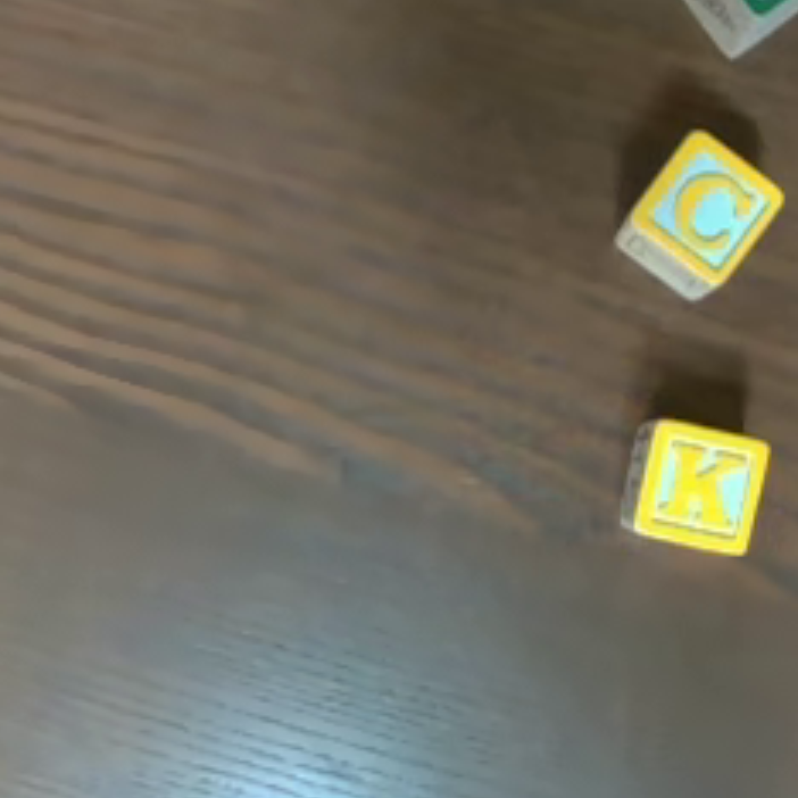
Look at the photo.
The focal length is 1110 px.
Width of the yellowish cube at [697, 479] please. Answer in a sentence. I'd put it at 3.4 cm.
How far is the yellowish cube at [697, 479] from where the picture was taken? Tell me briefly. Depth: 28.5 cm.
